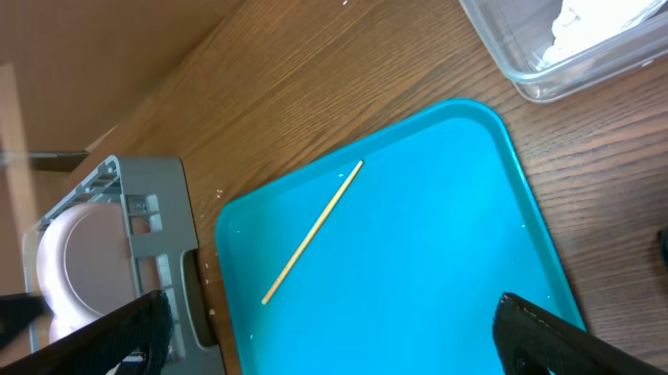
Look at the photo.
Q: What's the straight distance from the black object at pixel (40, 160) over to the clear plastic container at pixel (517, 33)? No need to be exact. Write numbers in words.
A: One hundred seven centimetres
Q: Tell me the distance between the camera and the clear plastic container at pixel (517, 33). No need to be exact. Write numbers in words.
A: Thirty centimetres
